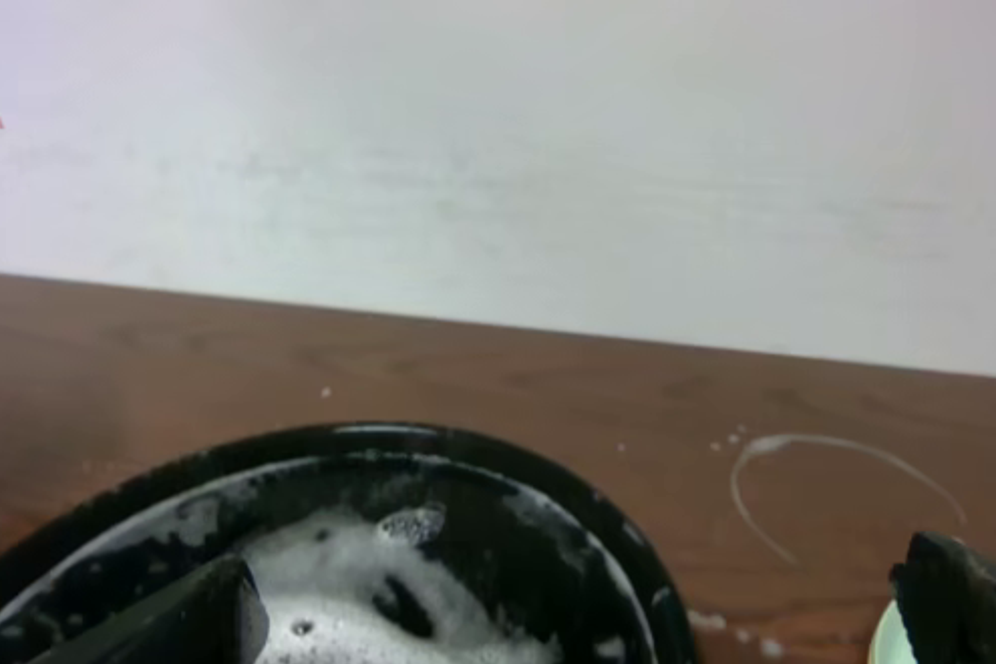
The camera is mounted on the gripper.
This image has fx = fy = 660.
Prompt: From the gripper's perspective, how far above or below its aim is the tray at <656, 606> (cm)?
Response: 18.0 cm down.

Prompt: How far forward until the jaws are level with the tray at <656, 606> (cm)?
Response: ~17.7 cm.

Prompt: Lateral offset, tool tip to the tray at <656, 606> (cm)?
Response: 4.8 cm to the right.

